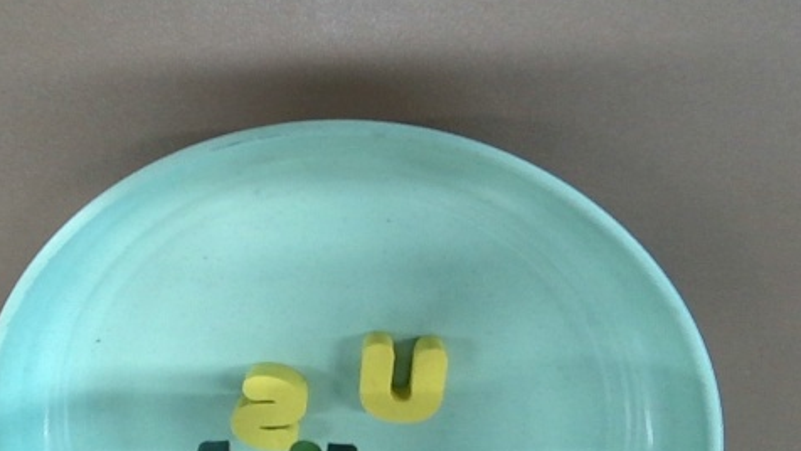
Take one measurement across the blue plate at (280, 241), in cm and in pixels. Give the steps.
Real size ≈ 17.6 cm
Edges: (7, 303), (719, 406)
Apparent size = √((719 − 7)² + (406 − 303)²) = 719 px
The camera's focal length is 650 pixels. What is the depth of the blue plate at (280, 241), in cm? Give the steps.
Depth = focal length × real size / apparent size = 650 × 17.6 / 719 = 15.9 cm
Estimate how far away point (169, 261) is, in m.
0.177
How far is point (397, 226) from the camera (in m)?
0.171
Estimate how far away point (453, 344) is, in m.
0.183
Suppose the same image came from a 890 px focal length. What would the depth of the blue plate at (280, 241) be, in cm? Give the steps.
Depth = focal length × real size / apparent size = 890 × 17.6 / 719 = 21.8 cm
